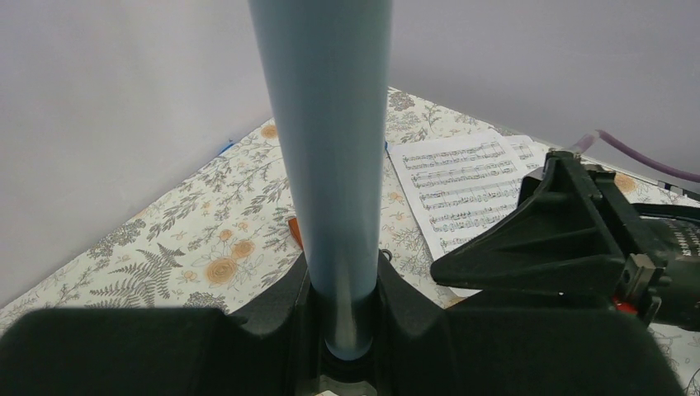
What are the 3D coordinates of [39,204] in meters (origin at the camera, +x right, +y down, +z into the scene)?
(-0.378, 0.003, 0.425)

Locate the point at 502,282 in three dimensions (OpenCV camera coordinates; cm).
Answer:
(6.9, 3.7, 16.2)

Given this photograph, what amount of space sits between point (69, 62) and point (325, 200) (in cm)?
47.0

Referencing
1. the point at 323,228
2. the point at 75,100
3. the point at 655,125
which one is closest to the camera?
the point at 323,228

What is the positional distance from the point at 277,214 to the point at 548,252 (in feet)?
1.36

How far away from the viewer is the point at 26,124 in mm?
381

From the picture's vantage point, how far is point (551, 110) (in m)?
0.65

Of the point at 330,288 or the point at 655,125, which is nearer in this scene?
the point at 330,288

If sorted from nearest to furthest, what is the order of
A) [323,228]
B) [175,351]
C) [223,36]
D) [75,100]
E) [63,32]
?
[175,351], [323,228], [63,32], [75,100], [223,36]

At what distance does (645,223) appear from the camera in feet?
0.60

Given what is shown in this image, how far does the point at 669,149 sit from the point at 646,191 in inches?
4.03

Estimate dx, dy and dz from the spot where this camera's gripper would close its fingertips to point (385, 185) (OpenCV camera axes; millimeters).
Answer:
(55, -45, 416)

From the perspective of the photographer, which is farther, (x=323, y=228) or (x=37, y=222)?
(x=37, y=222)

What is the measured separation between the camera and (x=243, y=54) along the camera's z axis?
573 millimetres

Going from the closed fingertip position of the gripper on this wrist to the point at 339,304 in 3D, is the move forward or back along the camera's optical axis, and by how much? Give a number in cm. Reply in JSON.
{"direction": "back", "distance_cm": 5.6}

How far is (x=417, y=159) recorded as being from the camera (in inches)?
23.60

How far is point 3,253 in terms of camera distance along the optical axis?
1.371ft

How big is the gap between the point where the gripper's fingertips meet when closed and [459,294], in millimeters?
334

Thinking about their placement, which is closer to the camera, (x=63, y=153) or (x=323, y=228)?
(x=323, y=228)

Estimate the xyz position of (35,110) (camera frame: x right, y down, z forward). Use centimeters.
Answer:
(-34.4, -10.0, 38.2)

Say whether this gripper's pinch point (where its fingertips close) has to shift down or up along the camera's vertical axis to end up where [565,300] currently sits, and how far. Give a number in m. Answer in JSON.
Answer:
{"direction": "down", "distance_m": 0.028}

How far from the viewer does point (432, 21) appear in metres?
0.67

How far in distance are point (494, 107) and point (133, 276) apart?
27.03 inches

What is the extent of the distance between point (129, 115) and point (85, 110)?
0.169ft

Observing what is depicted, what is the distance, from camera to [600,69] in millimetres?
564

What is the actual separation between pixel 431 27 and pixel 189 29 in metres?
0.43

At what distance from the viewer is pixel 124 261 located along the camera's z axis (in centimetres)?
48.1
